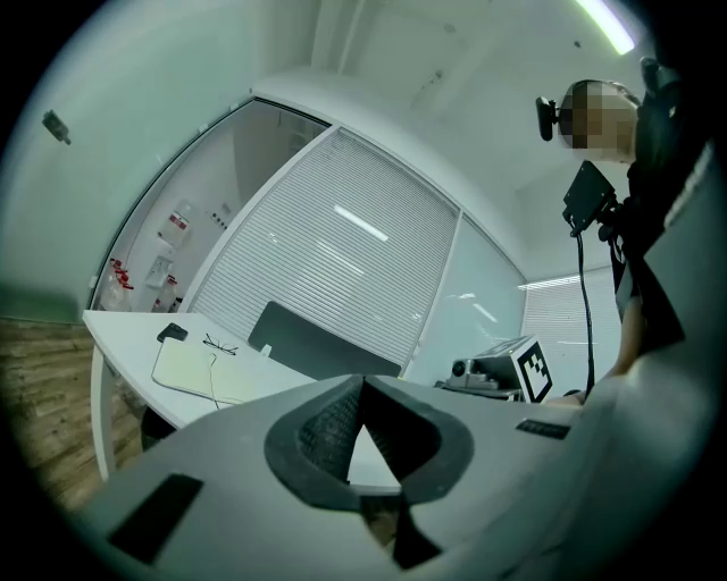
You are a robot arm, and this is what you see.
### How much more remote from the camera is the spot at pixel 400,136 than the spot at pixel 253,249? Tell me briefly.
Close to 42.6 centimeters.

### The spot at pixel 340,168 or the spot at pixel 223,405, which one's closer? Tell me briefly.
The spot at pixel 223,405, I think.

### Determine whether the spot at pixel 386,240 is positioned at a distance of less than 84 centimeters from the camera. Reply YES or NO.
NO

### What's the z-distance of the spot at pixel 285,194 from the camera? Tell me briefly.
90.7 centimeters or so.

### In the actual world, the spot at pixel 400,136 is how far from the spot at pixel 340,168? Tell me briefly.
78.6 centimeters or so.

### I want to know how far the spot at pixel 424,245 is from the camera. Tell me briefly.
Somewhere near 114.0 centimeters.

